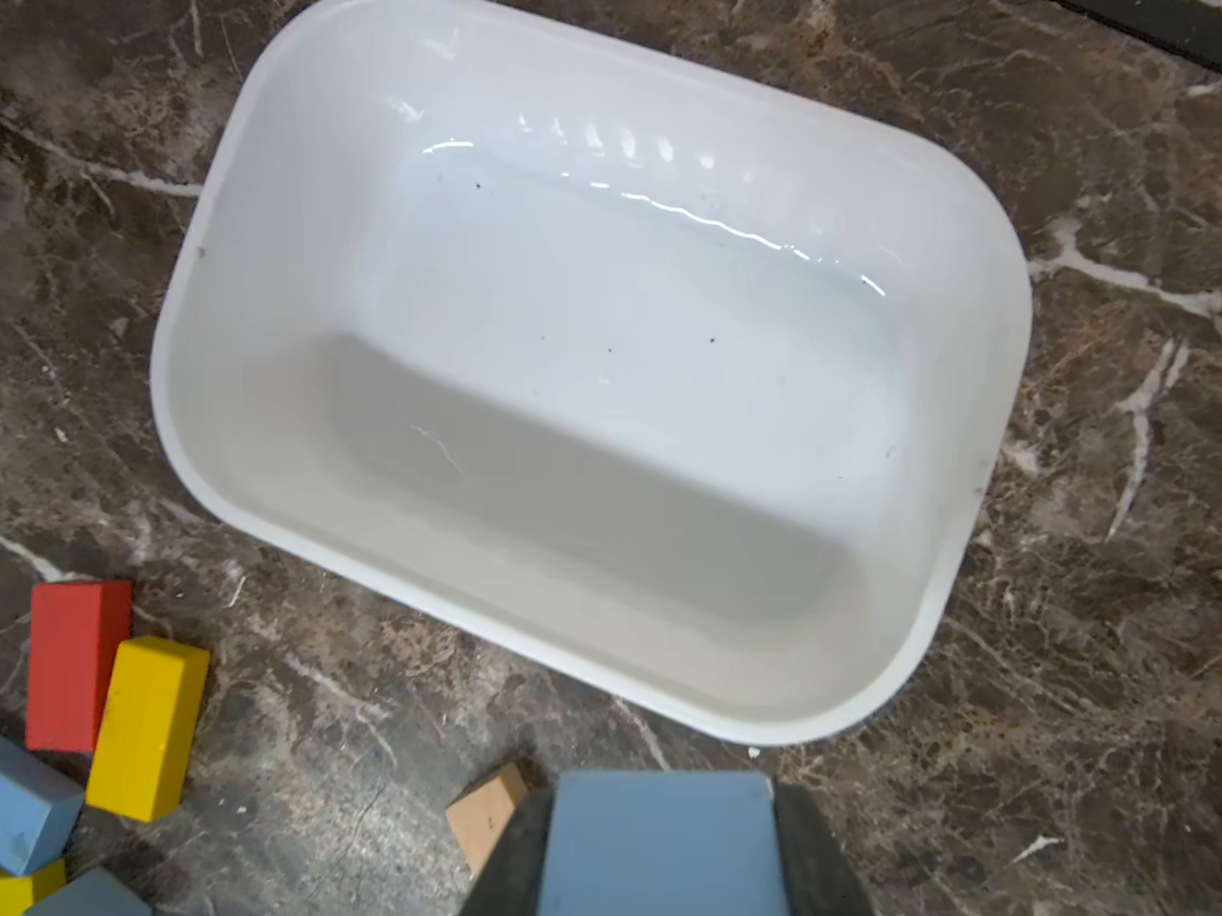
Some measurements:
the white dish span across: 163 millimetres
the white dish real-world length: 248 millimetres
